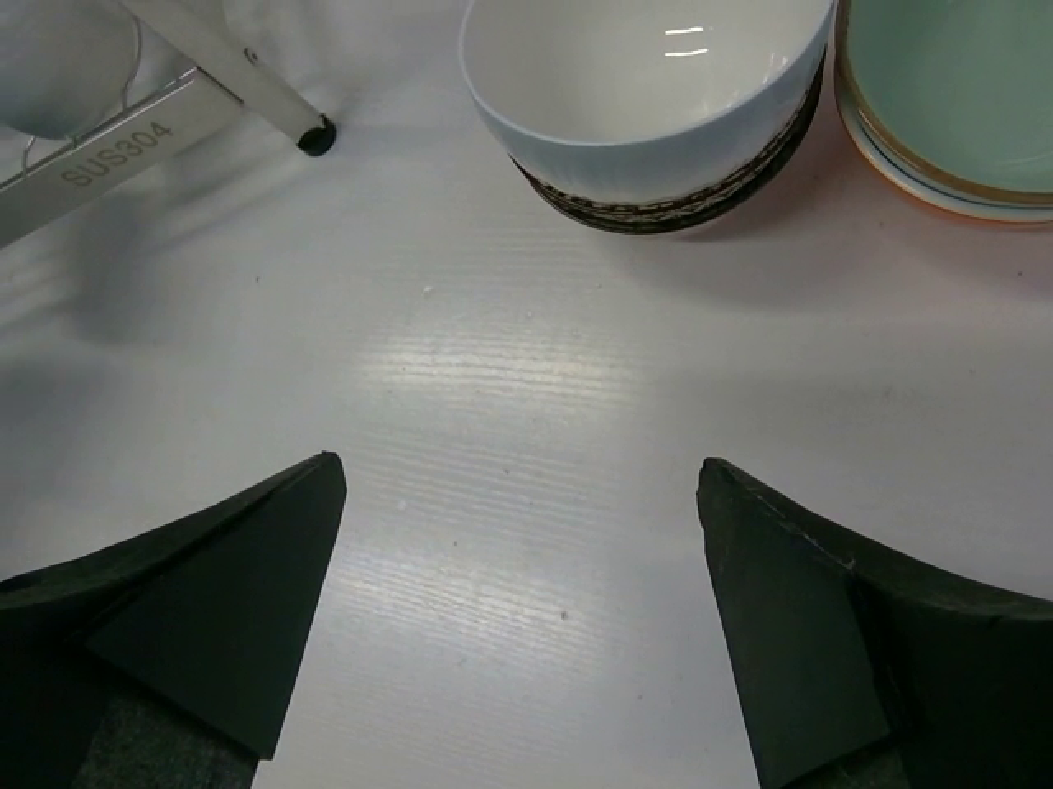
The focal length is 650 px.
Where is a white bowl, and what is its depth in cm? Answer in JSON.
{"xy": [630, 106], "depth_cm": 23.9}
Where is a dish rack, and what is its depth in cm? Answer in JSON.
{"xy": [227, 83], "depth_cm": 30.3}
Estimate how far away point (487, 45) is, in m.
0.219
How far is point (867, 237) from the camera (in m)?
0.265
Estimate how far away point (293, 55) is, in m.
0.378
